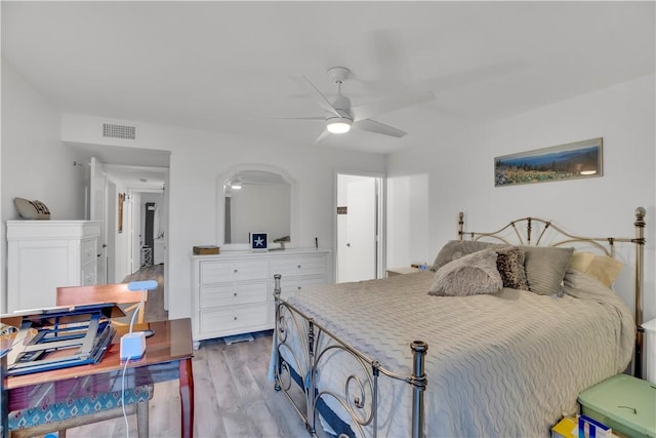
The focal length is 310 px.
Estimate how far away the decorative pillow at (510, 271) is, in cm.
243.2
